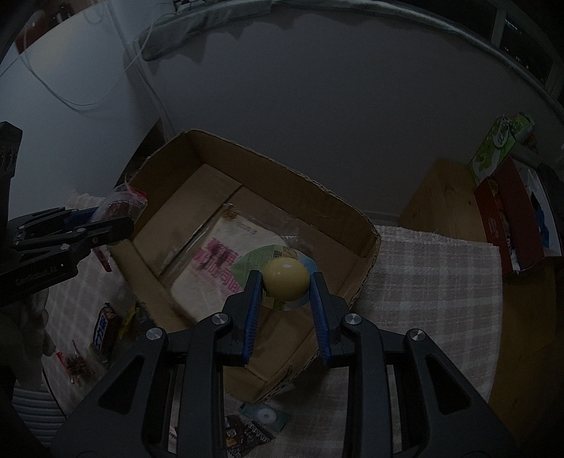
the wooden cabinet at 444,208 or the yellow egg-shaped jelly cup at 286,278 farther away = the wooden cabinet
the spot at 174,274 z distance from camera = 186 millimeters
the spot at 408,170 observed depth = 664 millimeters
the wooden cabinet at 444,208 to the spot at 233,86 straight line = 708 millimeters
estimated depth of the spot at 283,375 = 131 millimeters
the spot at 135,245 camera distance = 236 millimeters
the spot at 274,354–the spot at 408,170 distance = 735 millimeters
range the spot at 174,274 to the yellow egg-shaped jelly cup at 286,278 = 130 millimeters
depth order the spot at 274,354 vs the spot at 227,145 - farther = the spot at 227,145
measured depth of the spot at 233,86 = 510 millimeters
